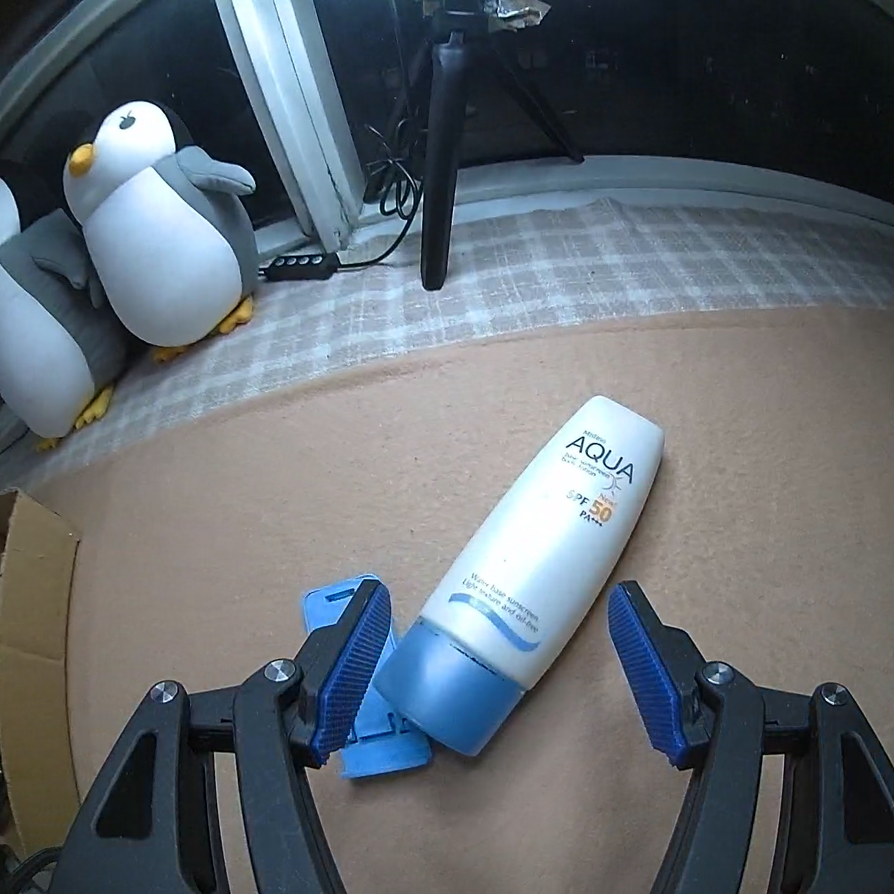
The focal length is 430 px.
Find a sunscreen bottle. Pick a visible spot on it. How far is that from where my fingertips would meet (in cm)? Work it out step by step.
Where the fingertips would meet: at (502, 594), depth ≈ 12.9 cm
Sunscreen bottle: at (551, 551), depth ≈ 13.3 cm
Forward = object depth - fingertip depth = 13.3 - 12.9 = 0.4 cm
Right of the fingertips ≈ 1.6 cm
Down from the fingertips ≈ -1.3 cm
Straight-line distance = √(forward² + right² + down²) = √(0.4² + 1.6² + (-1.3)²) = 2.1 cm
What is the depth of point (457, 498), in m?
0.175
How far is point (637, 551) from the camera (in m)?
0.156
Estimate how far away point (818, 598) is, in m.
0.136
